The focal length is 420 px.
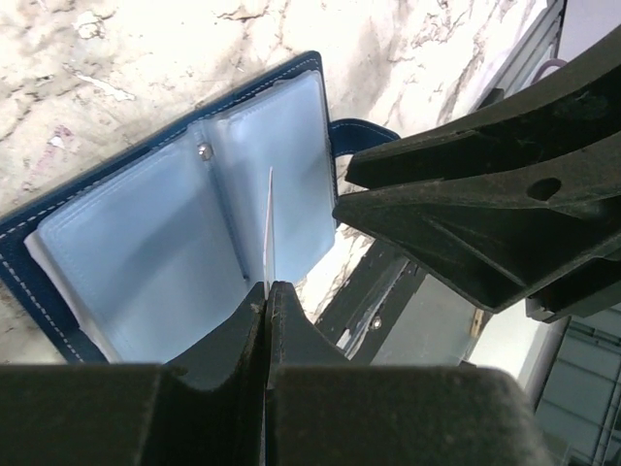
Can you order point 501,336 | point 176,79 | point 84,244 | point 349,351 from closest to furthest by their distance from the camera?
point 84,244, point 176,79, point 349,351, point 501,336

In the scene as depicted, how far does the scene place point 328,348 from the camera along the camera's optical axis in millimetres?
87

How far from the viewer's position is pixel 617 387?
202.9 centimetres

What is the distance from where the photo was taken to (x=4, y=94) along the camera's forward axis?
0.11m

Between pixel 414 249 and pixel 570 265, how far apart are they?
5.7 centimetres

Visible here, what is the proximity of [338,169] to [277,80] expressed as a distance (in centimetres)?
8.1

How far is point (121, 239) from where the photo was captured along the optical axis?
137 mm

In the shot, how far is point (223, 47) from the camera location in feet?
0.53

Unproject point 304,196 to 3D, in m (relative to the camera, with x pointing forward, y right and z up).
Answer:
(0.206, -0.003, 0.018)

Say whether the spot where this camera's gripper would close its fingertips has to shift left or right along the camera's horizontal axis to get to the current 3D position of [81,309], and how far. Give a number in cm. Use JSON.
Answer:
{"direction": "left", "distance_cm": 6.0}

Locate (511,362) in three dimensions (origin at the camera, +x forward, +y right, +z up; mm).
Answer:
(2258, 1065, -688)

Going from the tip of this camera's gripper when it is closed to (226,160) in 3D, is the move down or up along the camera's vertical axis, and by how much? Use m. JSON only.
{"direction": "up", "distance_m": 0.049}

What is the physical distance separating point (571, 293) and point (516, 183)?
0.06m

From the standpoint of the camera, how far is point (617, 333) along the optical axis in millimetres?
2174

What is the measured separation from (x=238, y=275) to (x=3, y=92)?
0.11 metres

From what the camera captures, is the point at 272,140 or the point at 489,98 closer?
the point at 272,140

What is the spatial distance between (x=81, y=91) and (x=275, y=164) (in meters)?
0.08

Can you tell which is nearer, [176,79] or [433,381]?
[433,381]

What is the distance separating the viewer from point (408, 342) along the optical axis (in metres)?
0.47

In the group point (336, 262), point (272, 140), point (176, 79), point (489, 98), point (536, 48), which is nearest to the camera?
point (176, 79)

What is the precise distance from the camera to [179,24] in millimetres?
142

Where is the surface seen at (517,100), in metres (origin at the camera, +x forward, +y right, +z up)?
(0.163, 0.079, 0.050)

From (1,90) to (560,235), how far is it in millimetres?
179

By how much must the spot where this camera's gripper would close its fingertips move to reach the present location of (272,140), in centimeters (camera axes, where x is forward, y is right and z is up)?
(2.9, -0.2, 5.9)

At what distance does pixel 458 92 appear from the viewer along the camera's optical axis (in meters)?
0.38

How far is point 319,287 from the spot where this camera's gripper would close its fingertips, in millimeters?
131

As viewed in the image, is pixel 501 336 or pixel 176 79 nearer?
pixel 176 79
